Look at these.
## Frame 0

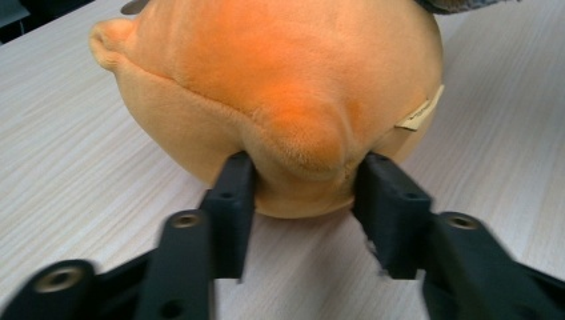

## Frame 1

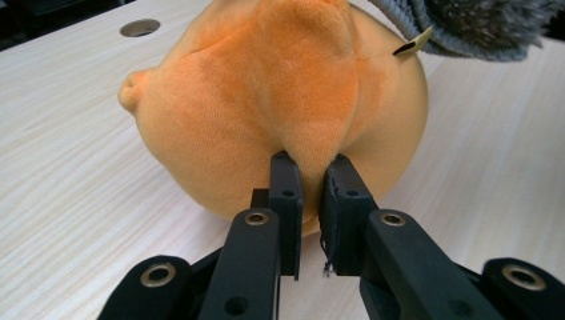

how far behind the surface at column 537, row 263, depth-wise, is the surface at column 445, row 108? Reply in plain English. The surface at column 445, row 108 is farther from the camera than the surface at column 537, row 263 by 87 mm.
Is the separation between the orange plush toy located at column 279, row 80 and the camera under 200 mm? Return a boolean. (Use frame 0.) true
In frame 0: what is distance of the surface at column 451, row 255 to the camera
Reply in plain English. Measured from the camera, the surface at column 451, row 255 is 59 mm away.
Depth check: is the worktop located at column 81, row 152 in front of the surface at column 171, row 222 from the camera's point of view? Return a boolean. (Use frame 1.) false
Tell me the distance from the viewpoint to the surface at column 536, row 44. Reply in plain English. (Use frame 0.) The surface at column 536, row 44 sits 200 mm from the camera.
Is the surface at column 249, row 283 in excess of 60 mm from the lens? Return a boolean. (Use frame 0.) true
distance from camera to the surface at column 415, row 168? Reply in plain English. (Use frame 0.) The photo places the surface at column 415, row 168 at a depth of 152 mm.
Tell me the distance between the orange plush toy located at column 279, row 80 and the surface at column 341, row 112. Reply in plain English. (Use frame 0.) The direct distance between the orange plush toy located at column 279, row 80 and the surface at column 341, row 112 works out to 20 mm.
